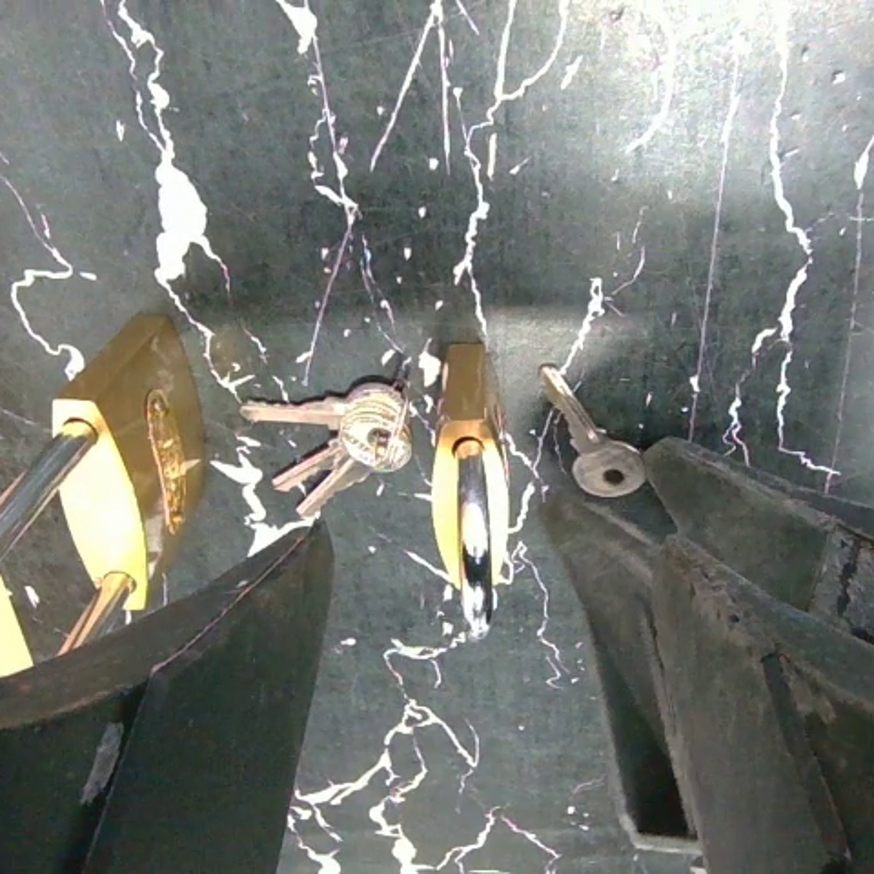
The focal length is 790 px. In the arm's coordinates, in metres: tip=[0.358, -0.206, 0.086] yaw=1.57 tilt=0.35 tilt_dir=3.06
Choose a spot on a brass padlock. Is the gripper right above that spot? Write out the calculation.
Brass padlock: pixel (467, 450)
Spot straight below the gripper: (485, 478)
Offset right in the picture ≈ -0.004 m
Offset up in the picture ≈ 0.005 m
Picture right, in the arm's axes = (cos(yaw), sin(yaw)) = (cos(1.57), sin(1.57)) = (0.001, 1.000)
Picture up, in the arm's axes = (-sin(yaw), cos(yaw)) = (-1.000, 0.001)
Move = offset right * picture right + offset up * picture up = -0.004 * (0.001, 1.000) + 0.005 * (-1.000, 0.001) = (-0.005, -0.004) m
Target = tip + move = (0.358, -0.206) + (-0.005, -0.004) = (0.353, -0.210) m
Distance to move = sqrt((-0.005)^2 + (-0.004)^2) = 0.006 m
Lined up (within 0.02 m)? 0.006 < 0.02, so yes
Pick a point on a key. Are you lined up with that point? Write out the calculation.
Key: pixel (607, 468)
Spot straight below the gripper: (485, 478)
Offset right in the picture ≈ 0.034 m
Offset up in the picture ≈ -0.026 m
Picture right, in the arm's axes = (cos(yaw), sin(yaw)) = (cos(1.57), sin(1.57)) = (0.001, 1.000)
Picture up, in the arm's axes = (-sin(yaw), cos(yaw)) = (-1.000, 0.001)
Move = offset right * picture right + offset up * picture up = 0.034 * (0.001, 1.000) + (-0.026) * (-1.000, 0.001) = (0.026, 0.034) m
Target = tip + move = (0.358, -0.206) + (0.026, 0.034) = (0.384, -0.172) m
Distance to move = sqrt(0.026^2 + 0.034^2) = 0.043 m
Lined up (within 0.02 m)? 0.043 >= 0.02, so no
